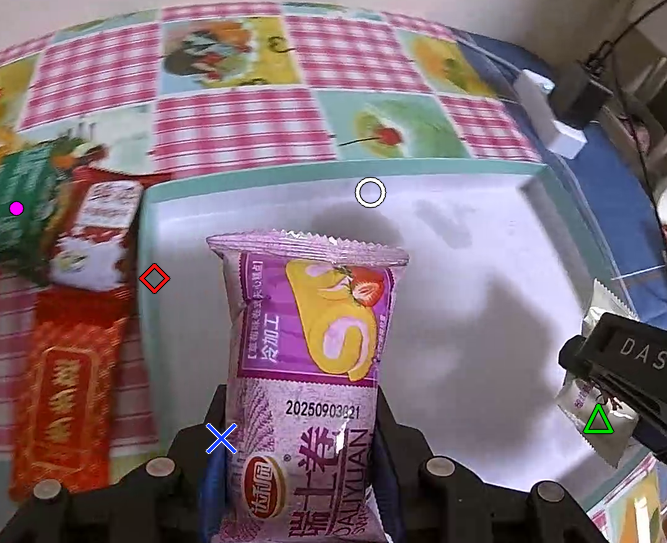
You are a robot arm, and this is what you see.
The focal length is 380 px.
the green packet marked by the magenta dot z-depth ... 144 mm
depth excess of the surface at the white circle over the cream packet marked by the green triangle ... 105 mm
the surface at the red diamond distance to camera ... 179 mm
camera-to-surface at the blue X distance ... 85 mm
